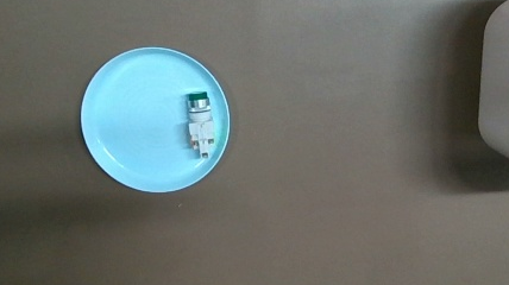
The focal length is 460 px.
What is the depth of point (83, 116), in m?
0.57
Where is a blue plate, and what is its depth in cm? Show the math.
Pixel: (136, 96)
Endpoints: (81, 119), (228, 119)
Size in the image = 228 - 81 = 147 px
Physical size ≈ 18.5 cm
Depth = focal length × physical size / size in the image = 460 × 18.5 / 147 = 57.9 cm
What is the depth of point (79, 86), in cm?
57.7
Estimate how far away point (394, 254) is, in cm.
64.9
